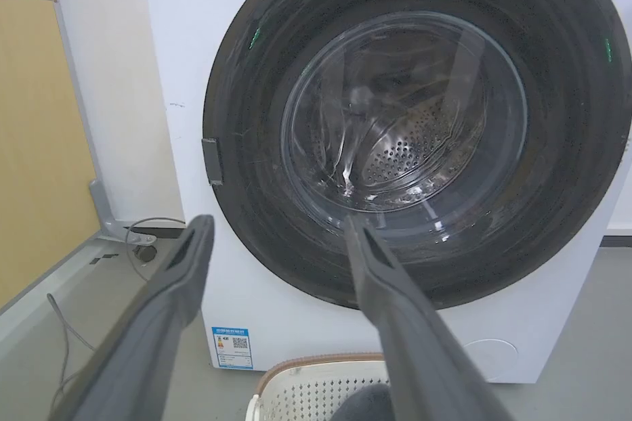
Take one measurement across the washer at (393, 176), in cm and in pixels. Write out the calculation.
True size ≈ 60.2 cm
Edge pixels: (177, 176), (624, 176)
Size in pixels = 624 − 177 = 447 px
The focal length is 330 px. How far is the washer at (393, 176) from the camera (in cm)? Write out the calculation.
Depth = focal length × true size ÷ size in pixels = 330 × 60.2 ÷ 447 = 44.4 cm
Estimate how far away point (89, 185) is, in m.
1.06
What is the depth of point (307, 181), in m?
0.50
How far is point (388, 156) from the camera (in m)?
0.49
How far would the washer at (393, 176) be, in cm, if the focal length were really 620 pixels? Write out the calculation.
Depth = focal length × true size ÷ size in pixels = 620 × 60.2 ÷ 447 = 83.5 cm
